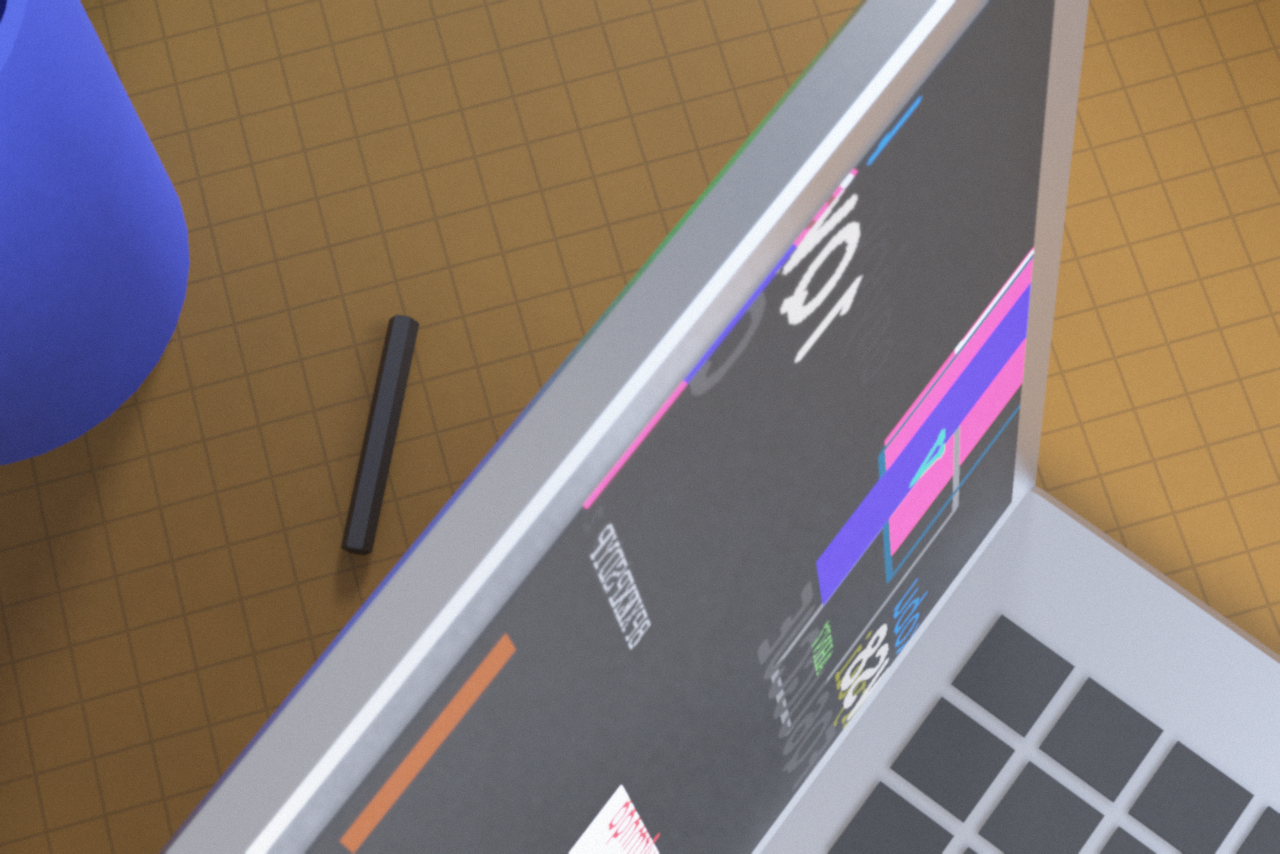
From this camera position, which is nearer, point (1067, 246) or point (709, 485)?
point (709, 485)

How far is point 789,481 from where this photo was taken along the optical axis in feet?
0.868

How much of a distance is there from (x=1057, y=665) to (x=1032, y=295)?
95 mm

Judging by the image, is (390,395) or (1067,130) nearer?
(1067,130)

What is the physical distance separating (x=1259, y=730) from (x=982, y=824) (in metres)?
0.053

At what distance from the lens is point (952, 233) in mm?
264

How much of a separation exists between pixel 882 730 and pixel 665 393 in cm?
18.6

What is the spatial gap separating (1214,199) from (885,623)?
0.427 ft

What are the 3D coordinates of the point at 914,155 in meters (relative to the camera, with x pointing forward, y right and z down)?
(0.235, 0.030, -0.030)

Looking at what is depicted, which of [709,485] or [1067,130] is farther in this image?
[1067,130]

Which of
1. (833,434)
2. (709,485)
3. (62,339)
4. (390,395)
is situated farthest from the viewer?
(390,395)

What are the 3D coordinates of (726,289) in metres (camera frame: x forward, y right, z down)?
(0.211, 0.009, -0.014)

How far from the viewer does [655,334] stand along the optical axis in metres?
0.208

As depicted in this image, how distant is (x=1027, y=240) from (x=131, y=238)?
0.170 meters

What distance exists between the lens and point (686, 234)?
21.2cm

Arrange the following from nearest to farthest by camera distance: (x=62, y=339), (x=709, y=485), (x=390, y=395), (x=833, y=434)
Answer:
1. (x=709, y=485)
2. (x=833, y=434)
3. (x=62, y=339)
4. (x=390, y=395)

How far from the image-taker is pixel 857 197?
22.7 cm

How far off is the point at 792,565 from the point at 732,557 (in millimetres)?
27

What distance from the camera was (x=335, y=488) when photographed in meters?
0.412

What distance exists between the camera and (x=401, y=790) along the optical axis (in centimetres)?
21.2

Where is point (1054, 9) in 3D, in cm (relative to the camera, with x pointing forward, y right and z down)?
(25.0, 4.8, -4.8)

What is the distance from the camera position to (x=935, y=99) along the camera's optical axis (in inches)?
9.08

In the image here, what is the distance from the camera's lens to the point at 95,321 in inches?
15.18
